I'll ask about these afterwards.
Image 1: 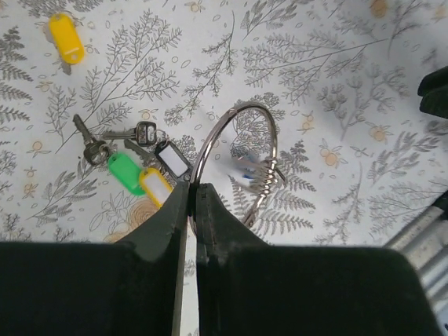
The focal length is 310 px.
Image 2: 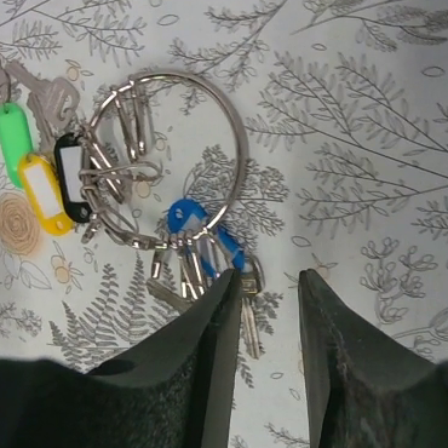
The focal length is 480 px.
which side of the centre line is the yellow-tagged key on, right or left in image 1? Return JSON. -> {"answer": "left"}
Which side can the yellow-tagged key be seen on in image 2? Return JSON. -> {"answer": "left"}
